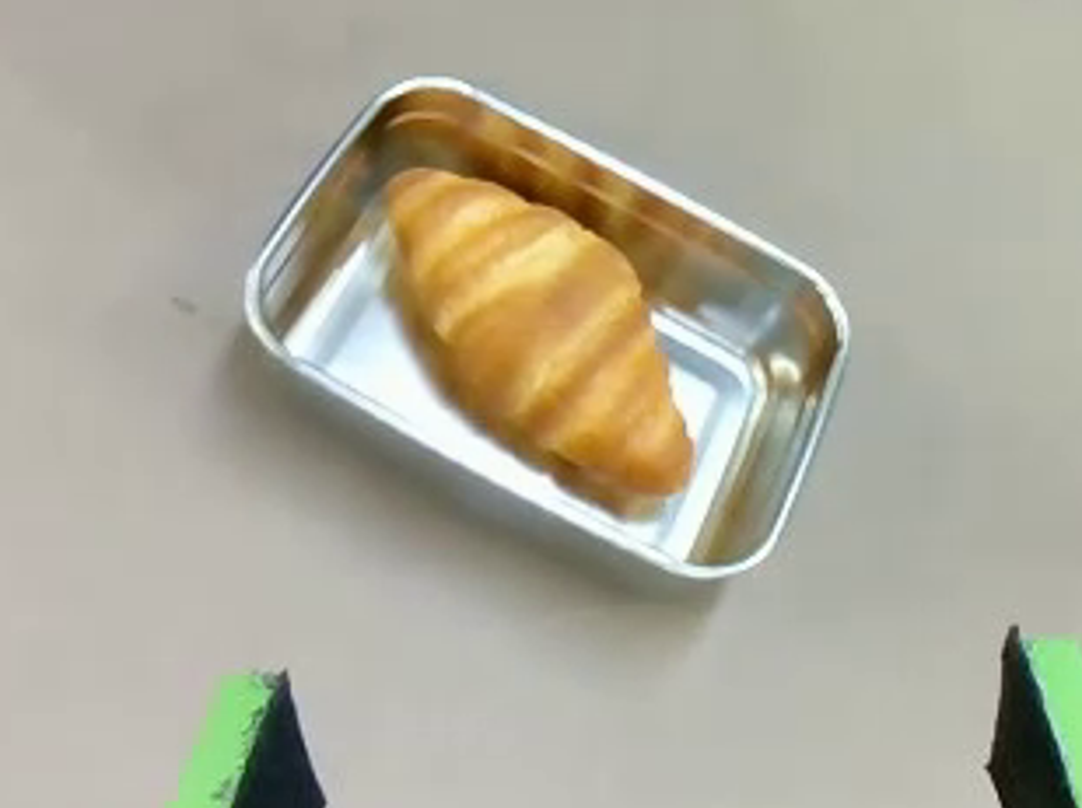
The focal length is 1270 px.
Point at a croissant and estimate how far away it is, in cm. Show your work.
Position in the image: (530, 313)
Edges: (484, 182), (589, 478)
Size in pixels = √((589 - 484)² + (478 - 182)²) = 314 px
Physical size ≈ 10.9 cm
Distance from the camera = focal length × physical size / size in pixels = 1270 × 10.9 / 314 = 44.1 cm
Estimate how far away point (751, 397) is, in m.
0.473
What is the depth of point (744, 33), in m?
0.568
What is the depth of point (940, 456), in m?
0.489
